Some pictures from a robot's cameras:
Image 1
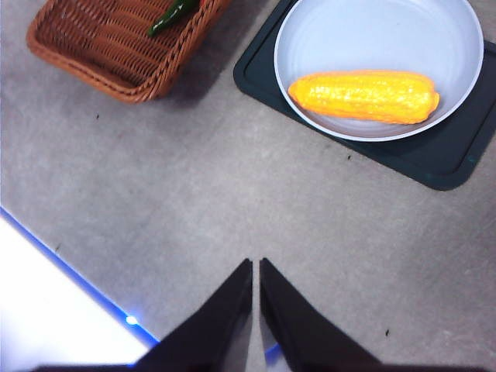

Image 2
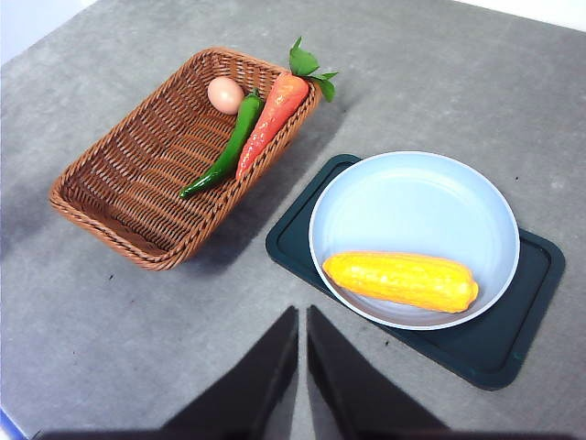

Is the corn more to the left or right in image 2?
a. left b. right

b

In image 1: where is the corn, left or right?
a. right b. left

a

